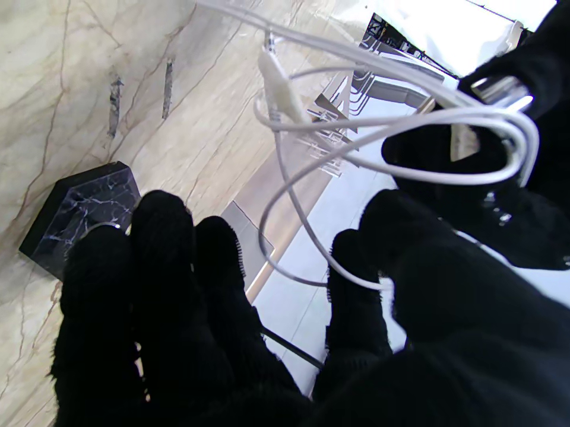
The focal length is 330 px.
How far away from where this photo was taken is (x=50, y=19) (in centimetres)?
13.7

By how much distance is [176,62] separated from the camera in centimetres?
23.7

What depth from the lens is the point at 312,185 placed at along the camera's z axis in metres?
0.749

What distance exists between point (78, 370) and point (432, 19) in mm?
4666

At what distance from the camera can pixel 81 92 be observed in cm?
17.3

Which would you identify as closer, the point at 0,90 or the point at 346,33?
the point at 0,90

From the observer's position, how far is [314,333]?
56.0 cm

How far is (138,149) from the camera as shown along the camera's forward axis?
25.0 cm

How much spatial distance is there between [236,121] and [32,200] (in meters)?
0.271

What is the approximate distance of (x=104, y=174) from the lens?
8.36 inches

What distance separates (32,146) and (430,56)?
14.819ft

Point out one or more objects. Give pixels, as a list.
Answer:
- cable (290, 177)

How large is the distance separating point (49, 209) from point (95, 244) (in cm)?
14.6

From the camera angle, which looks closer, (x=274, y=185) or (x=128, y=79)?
(x=128, y=79)

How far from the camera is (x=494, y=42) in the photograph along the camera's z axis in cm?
403.3

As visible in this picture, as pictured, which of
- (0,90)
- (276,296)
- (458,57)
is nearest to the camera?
(0,90)

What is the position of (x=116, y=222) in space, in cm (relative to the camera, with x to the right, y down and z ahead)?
(-13.4, 0.7, 24.5)

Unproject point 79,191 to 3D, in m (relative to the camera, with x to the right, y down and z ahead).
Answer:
(-0.132, -0.014, 0.195)
